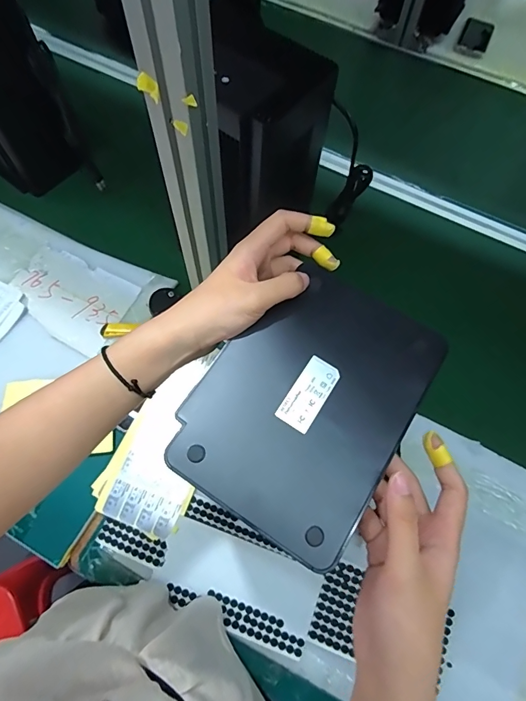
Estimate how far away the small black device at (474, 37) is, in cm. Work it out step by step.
Opposite edges: (481, 20), (468, 55)
Physical size ≈ 9.0 cm
Size in the image = √((481 − 468)² + (55 − 20)²) = 37 px
Focal length ≈ 410 px
Depth = focal length × physical size ÷ size in the image = 410 × 9.0 ÷ 37 = 99.7 cm
